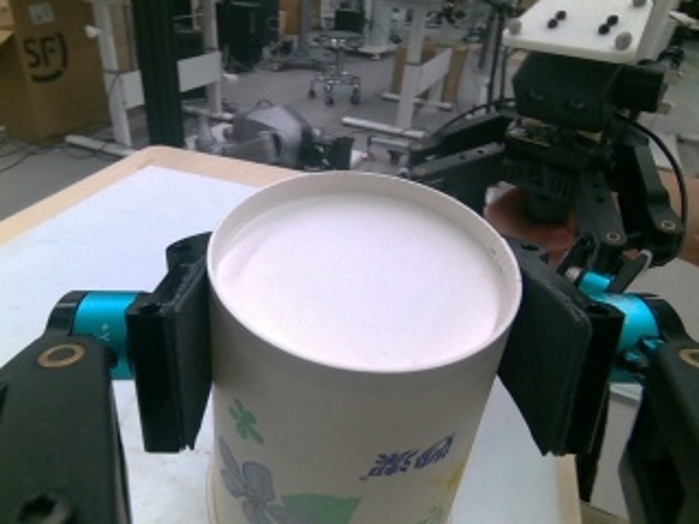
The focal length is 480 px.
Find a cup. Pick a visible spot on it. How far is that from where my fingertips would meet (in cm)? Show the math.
Where the fingertips would meet: pixel (348, 293), depth: about 11.4 cm
Cup: pixel (363, 276), depth: about 9.2 cm
Forward = object depth - fingertip depth = 9.2 - 11.4 = -2.2 cm
Right of the fingertips: about 0.1 cm
Down from the fingertips: about -0.5 cm
Distance = sqrt(forward^2 + right^2 + down^2) = sqrt((-2.2)^2 + 0.1^2 + (-0.5)^2) = 2.3 cm
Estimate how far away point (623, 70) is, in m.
0.20
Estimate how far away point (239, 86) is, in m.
3.44
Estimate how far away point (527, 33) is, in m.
0.20
